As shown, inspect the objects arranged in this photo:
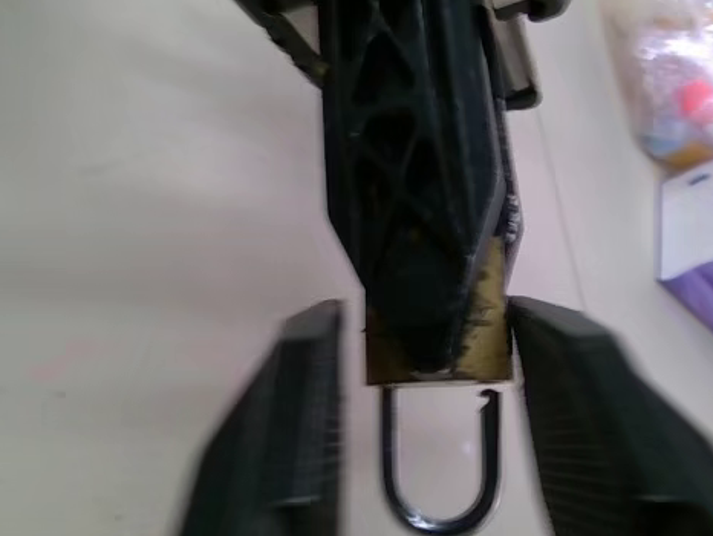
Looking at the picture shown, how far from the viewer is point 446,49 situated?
0.091 metres

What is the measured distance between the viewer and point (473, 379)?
0.091m

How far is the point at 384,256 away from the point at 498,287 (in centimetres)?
1.9

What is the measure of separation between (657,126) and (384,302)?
1.200 feet

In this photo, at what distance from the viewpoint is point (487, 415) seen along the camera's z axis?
9.1 centimetres

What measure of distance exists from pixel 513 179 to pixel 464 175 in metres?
0.014

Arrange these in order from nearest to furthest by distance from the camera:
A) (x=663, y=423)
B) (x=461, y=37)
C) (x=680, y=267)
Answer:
(x=663, y=423)
(x=461, y=37)
(x=680, y=267)

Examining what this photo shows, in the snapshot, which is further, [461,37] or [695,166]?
[695,166]

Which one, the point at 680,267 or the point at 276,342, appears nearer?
the point at 276,342

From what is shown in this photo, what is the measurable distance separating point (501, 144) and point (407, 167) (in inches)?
0.66

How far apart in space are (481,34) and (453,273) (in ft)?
0.128

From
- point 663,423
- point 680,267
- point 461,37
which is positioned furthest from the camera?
point 680,267

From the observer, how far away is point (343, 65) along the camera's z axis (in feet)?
0.311

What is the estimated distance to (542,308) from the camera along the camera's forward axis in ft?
0.296

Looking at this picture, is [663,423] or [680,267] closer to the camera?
[663,423]

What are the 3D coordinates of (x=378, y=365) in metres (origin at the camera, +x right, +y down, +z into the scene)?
(0.003, 0.015, 0.093)

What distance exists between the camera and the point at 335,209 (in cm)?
9.7

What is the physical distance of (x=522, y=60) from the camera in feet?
0.454

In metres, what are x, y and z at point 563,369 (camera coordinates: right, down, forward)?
(0.026, 0.013, 0.075)

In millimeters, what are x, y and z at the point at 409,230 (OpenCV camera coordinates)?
(8, -6, 91)

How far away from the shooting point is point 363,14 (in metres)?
0.095

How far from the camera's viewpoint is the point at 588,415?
2.69 inches
